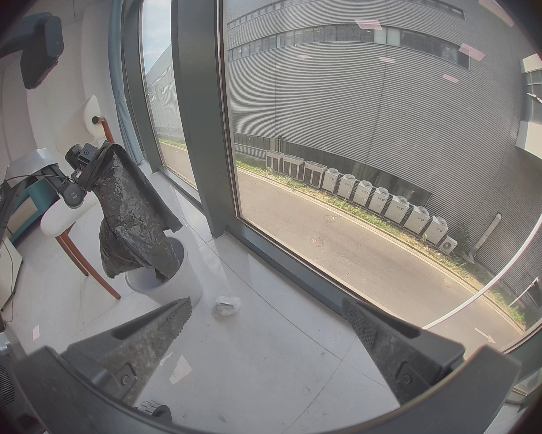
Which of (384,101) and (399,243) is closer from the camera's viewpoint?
(384,101)

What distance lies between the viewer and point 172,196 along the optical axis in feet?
3.63

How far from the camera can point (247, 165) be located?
2.015 feet

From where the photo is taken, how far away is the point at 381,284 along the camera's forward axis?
42.8 centimetres

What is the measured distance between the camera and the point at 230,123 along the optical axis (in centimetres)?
54.7

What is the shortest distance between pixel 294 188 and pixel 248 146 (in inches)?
9.35

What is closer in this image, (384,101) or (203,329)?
(384,101)

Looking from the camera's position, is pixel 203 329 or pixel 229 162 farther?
pixel 229 162

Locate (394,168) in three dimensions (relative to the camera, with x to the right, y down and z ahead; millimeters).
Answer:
(273, -110, 294)

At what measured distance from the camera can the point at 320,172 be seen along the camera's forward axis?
0.43 metres

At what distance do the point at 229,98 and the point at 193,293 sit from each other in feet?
2.33

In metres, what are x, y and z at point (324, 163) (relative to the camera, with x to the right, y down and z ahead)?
(0.145, -0.143, 0.406)

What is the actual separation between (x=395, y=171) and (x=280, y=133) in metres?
0.33

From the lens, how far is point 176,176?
1271 mm

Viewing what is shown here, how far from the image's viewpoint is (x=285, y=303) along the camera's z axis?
21.24 inches

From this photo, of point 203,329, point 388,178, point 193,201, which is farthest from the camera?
point 193,201

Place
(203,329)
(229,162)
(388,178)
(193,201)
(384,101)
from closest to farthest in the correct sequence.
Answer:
(384,101) < (388,178) < (203,329) < (229,162) < (193,201)

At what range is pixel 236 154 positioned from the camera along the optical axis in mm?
620

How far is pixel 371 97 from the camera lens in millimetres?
256

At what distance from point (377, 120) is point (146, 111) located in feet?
6.23

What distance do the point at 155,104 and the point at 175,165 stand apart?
1.946ft

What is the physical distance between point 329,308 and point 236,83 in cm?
85.9

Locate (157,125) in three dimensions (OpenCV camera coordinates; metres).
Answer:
(-1.028, -0.852, 1.144)
